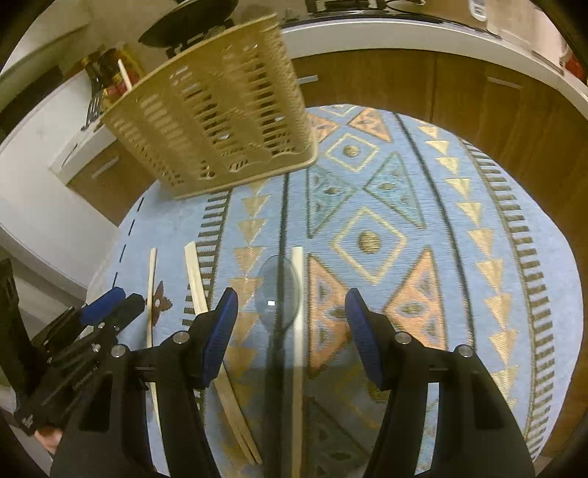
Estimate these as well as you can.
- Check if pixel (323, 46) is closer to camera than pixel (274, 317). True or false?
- False
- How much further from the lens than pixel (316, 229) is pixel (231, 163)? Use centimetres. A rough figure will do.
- 3 cm
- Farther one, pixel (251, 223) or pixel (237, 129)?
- Pixel (251, 223)
